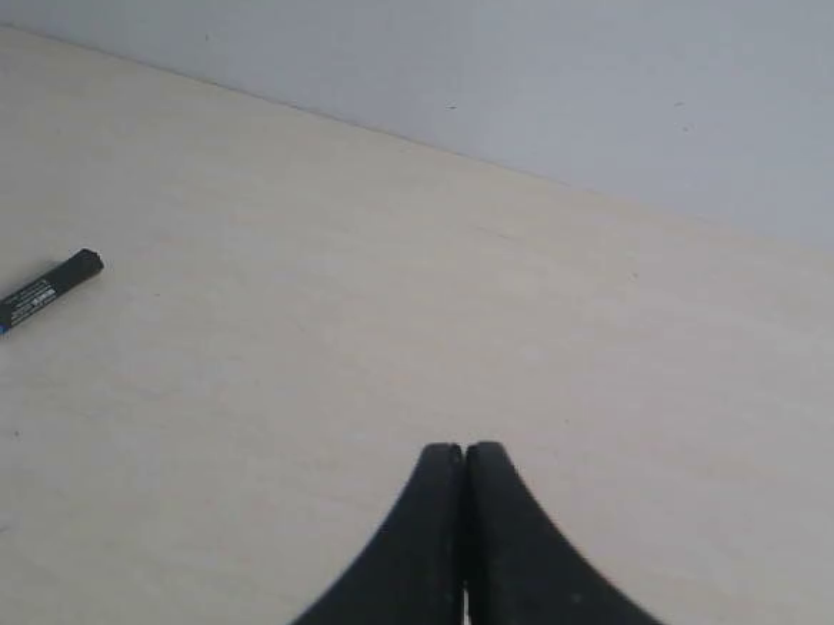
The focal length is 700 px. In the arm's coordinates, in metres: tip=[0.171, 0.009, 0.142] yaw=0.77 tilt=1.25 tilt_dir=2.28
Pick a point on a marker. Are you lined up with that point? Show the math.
Marker: pixel (52, 287)
Where the gripper would land if lowered vertically: below the picture
Gap right in the picture ≈ -0.181 m
Gap up in the picture ≈ 0.224 m
Picture right, in the arm's axes = (cos(yaw), sin(yaw)) = (cos(0.77), sin(0.77)) = (0.718, 0.696)
Picture up, in the arm's axes = (-sin(yaw), cos(yaw)) = (-0.696, 0.718)
Move = gap right × picture right + gap up × picture up = -0.181 × (0.718, 0.696) + 0.224 × (-0.696, 0.718) = (-0.286, 0.035) m
Target = tip + move = (0.171, 0.009) + (-0.286, 0.035) = (-0.115, 0.044) m
Distance to move = √((-0.286)² + 0.035²) = 0.288 m
Lined up (within 0.02 m)? 0.288 ≥ 0.02, so no
